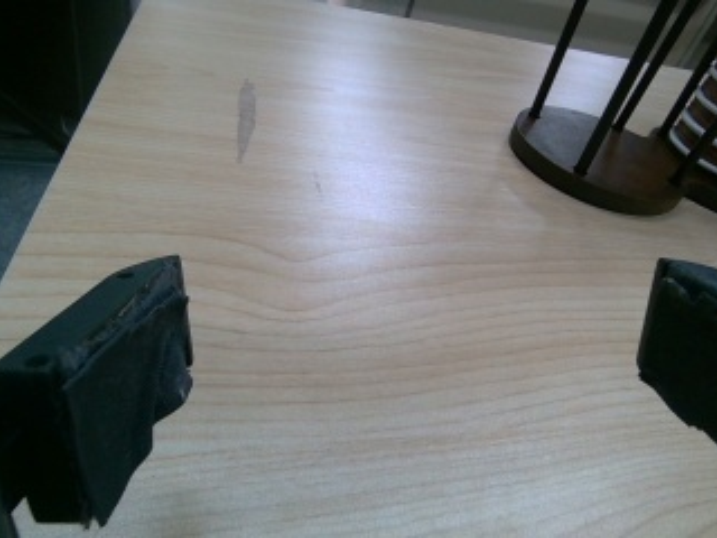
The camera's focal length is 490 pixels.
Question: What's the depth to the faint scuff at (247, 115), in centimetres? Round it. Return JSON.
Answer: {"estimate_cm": 26}

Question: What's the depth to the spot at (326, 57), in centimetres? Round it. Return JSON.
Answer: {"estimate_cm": 35}

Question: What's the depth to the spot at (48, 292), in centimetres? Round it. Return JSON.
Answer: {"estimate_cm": 15}

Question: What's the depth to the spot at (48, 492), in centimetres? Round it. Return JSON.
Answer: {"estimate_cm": 6}

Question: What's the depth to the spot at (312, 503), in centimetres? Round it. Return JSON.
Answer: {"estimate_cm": 12}

